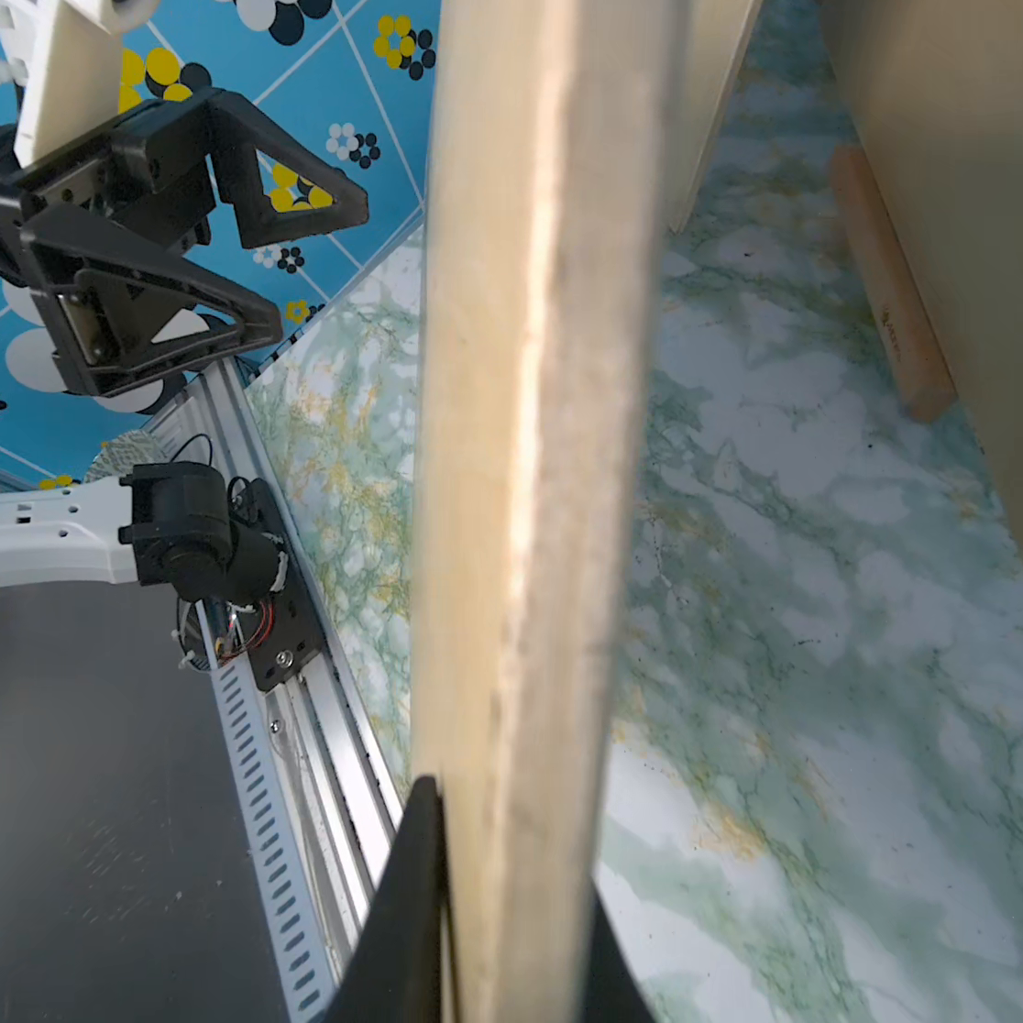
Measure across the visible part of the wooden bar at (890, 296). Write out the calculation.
Real size ≈ 19.9 cm
Edges: (835, 151), (937, 417)
Size in pixels = sqrt((937 - 835)^2 + (417 - 151)^2) = 285 px
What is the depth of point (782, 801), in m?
0.336
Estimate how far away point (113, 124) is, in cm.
24.2
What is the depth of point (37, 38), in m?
0.198
